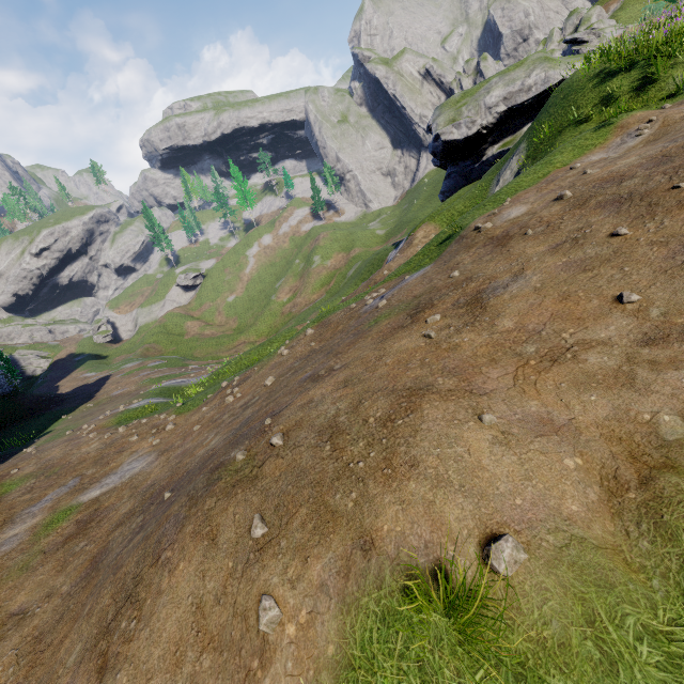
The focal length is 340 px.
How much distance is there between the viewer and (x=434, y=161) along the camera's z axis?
32.0m

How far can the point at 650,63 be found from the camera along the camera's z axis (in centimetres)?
1345

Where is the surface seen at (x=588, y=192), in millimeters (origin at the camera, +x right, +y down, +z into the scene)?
(5760, -3486, 7996)

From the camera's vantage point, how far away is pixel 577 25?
46719 mm

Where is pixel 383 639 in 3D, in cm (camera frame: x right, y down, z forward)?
(33, 239, 274)

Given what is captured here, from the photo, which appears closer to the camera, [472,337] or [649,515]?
[649,515]

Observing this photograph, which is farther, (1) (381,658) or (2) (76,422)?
(2) (76,422)

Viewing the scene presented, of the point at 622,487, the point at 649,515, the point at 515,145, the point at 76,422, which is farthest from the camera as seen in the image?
the point at 76,422

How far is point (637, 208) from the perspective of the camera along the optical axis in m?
6.30

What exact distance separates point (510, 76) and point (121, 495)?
33.1 m

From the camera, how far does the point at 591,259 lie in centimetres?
586

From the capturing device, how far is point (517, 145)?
19.2 meters

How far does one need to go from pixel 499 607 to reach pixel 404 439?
162cm

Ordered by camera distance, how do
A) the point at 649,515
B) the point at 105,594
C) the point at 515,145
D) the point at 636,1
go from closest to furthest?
the point at 649,515 < the point at 105,594 < the point at 515,145 < the point at 636,1

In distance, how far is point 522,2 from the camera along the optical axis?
7456 centimetres

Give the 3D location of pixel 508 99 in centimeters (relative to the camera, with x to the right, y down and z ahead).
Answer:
(1171, -1705, 2409)

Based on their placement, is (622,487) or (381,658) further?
(622,487)

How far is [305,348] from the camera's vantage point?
10.9 m

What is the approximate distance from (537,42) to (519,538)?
106 m

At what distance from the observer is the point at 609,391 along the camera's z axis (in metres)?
3.85

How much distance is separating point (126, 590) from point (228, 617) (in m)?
2.12

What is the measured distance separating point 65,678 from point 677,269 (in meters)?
9.58

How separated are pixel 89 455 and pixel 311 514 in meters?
12.3
